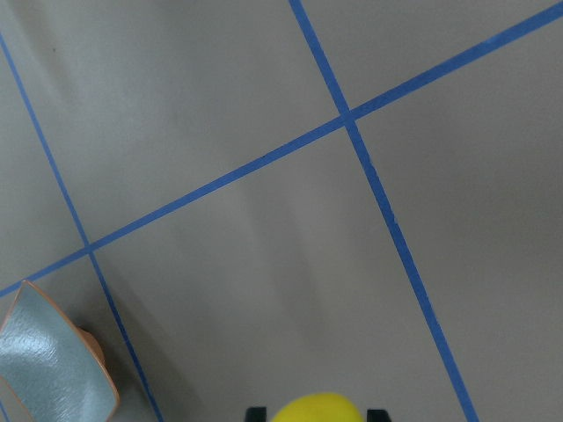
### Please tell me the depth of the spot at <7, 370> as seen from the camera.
58.7 cm

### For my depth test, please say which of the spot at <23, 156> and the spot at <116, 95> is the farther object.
The spot at <23, 156>

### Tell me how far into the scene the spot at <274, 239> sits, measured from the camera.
42.6 cm

